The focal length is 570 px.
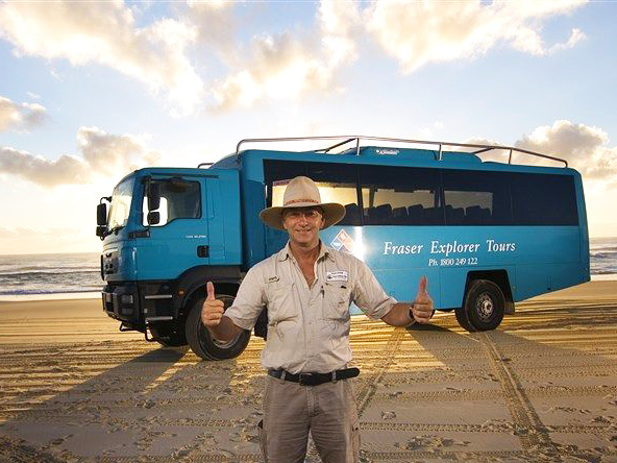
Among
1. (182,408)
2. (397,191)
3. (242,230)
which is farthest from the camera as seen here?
(397,191)

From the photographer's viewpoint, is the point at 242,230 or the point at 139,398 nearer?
the point at 139,398

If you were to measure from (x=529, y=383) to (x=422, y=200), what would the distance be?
4.76 metres

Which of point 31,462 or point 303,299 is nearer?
point 303,299

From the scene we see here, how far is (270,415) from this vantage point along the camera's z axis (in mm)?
2769

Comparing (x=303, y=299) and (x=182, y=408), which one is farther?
(x=182, y=408)

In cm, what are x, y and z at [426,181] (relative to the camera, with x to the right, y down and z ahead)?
(228, -95, 1091)

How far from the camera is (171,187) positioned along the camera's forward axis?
8.51 m

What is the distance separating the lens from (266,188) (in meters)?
9.25

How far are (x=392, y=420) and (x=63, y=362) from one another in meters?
5.95

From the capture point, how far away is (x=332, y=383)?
108 inches

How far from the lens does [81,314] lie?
661 inches

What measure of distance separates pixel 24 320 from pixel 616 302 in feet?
54.5

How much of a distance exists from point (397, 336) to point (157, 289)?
187 inches

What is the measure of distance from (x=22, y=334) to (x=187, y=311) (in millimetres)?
6174

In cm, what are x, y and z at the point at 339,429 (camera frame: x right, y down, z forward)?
(15, 94, 271)

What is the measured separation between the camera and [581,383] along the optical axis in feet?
21.7

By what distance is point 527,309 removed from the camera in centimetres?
1519

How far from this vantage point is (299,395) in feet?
8.90

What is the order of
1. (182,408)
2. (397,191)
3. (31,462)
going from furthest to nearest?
1. (397,191)
2. (182,408)
3. (31,462)

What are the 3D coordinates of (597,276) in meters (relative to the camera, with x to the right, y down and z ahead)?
(14.71, 2.30, 28.78)

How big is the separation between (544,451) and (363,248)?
19.1ft

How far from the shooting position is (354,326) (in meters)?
12.3
